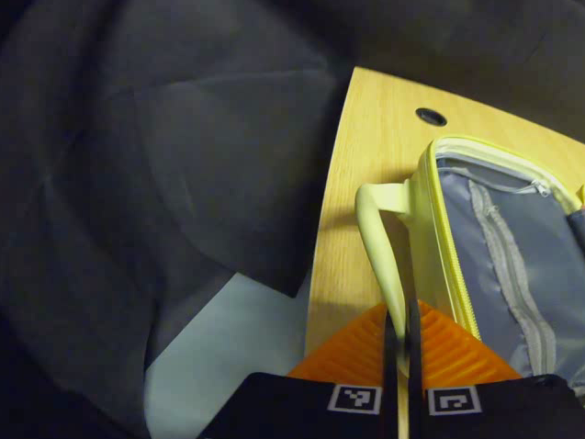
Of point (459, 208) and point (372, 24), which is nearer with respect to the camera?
point (459, 208)

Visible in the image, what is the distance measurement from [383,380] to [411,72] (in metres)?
0.582

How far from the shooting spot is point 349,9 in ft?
1.225

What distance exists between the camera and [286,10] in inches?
15.27

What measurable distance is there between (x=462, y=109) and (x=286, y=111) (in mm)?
341

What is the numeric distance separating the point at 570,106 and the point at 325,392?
2.385 ft

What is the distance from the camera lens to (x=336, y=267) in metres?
0.227

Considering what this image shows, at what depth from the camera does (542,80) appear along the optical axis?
0.355 meters

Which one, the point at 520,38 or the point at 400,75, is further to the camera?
the point at 400,75

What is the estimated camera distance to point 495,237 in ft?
0.690

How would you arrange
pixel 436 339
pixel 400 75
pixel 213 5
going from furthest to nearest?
pixel 400 75, pixel 213 5, pixel 436 339

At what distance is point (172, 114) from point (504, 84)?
644 millimetres

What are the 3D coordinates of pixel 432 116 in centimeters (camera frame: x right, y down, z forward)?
(22.0, -19.4, 41.2)

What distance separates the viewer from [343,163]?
31.7 centimetres

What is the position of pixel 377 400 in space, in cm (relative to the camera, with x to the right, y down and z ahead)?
(1.7, 5.9, 6.7)

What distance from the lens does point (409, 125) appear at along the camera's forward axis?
1.265 ft

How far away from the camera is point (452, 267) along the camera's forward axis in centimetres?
15.0

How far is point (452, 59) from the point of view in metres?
0.406

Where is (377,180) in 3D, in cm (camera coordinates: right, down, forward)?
(9.1, -4.7, 30.2)

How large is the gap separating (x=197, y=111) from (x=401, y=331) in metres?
0.511

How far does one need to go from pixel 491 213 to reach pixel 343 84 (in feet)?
1.403

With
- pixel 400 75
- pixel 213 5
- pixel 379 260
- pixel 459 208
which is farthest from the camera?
pixel 400 75

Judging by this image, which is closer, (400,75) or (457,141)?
(457,141)
